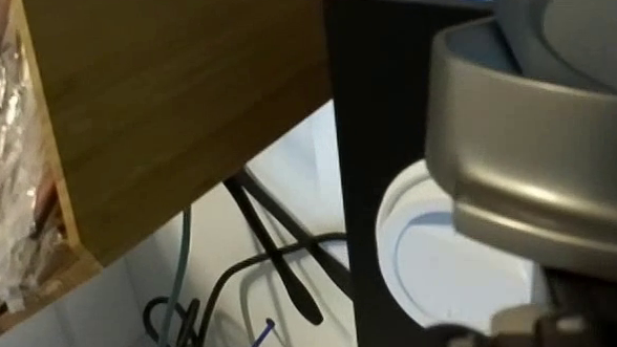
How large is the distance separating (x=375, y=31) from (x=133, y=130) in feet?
0.435

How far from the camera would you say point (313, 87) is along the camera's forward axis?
462 mm

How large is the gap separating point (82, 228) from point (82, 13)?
0.104 m

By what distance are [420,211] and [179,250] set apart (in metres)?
0.712

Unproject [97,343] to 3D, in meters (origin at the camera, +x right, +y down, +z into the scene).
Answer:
(-0.279, 0.230, 1.078)

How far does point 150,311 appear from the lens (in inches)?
41.17

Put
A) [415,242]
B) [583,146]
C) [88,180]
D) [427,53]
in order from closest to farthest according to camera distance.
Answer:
[583,146] → [427,53] → [415,242] → [88,180]

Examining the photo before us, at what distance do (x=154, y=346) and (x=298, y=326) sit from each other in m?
0.259

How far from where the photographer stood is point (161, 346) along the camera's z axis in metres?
0.959

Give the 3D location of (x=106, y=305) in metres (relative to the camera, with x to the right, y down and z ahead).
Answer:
(-0.266, 0.179, 1.077)

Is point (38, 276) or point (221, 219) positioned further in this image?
point (221, 219)

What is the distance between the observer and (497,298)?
11.98 inches

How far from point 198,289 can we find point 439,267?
74.0cm

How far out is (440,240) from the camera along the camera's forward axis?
1.007ft

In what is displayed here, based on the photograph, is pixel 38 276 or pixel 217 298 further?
pixel 217 298

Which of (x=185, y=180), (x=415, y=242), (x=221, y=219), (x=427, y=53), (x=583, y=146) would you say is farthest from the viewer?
(x=221, y=219)

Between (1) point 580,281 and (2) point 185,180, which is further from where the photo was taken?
(2) point 185,180

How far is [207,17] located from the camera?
42.6cm

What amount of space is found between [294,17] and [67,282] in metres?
0.207

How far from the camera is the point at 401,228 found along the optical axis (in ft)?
1.037

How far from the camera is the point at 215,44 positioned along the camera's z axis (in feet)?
1.390

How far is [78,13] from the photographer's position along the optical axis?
1.235 ft

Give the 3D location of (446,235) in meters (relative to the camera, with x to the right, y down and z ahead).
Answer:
(0.055, 0.025, 0.304)
